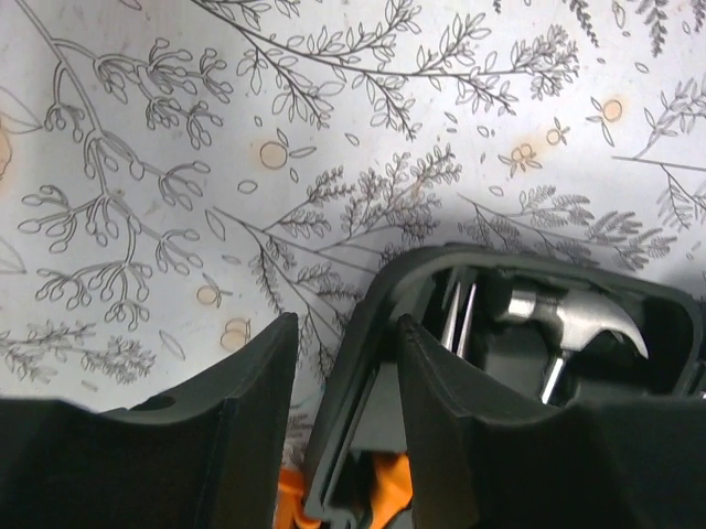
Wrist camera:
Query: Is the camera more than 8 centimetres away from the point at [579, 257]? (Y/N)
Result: Y
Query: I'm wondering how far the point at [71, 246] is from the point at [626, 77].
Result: 21.1 centimetres
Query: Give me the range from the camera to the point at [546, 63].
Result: 15.6 centimetres
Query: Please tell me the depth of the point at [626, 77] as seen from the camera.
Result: 16.6 centimetres
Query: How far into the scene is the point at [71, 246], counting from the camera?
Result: 13.7 centimetres
